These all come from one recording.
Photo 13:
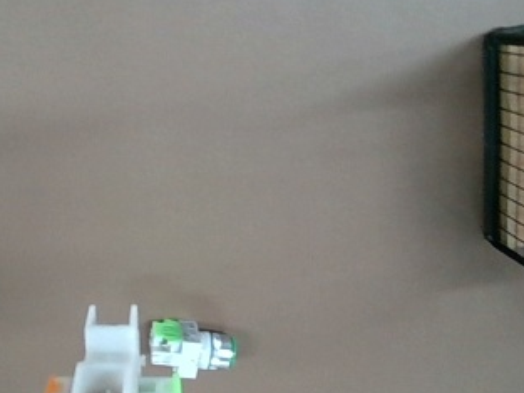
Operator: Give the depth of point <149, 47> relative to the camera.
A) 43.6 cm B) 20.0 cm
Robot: A) 43.6 cm
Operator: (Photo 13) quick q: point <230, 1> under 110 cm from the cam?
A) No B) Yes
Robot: B) Yes
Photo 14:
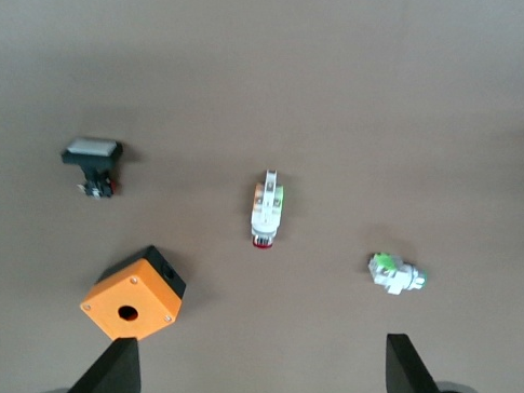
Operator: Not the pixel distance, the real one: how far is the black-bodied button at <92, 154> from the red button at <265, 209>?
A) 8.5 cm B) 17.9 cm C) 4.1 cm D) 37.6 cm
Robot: B) 17.9 cm
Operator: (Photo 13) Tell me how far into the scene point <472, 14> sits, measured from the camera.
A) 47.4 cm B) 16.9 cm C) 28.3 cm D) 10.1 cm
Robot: A) 47.4 cm
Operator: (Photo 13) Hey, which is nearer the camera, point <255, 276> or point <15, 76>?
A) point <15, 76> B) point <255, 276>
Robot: A) point <15, 76>
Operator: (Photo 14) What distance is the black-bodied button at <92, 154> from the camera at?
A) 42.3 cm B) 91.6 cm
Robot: A) 42.3 cm
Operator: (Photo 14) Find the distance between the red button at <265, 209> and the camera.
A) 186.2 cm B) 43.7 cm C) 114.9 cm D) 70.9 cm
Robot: B) 43.7 cm
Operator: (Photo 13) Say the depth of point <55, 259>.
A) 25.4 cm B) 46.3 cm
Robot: B) 46.3 cm
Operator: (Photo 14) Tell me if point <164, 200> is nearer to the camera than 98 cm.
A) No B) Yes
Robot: B) Yes
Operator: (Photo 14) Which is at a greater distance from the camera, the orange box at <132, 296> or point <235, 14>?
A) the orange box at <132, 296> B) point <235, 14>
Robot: A) the orange box at <132, 296>
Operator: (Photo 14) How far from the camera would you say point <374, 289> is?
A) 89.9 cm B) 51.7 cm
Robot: B) 51.7 cm
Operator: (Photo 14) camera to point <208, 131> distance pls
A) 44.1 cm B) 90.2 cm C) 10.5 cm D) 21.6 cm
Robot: A) 44.1 cm
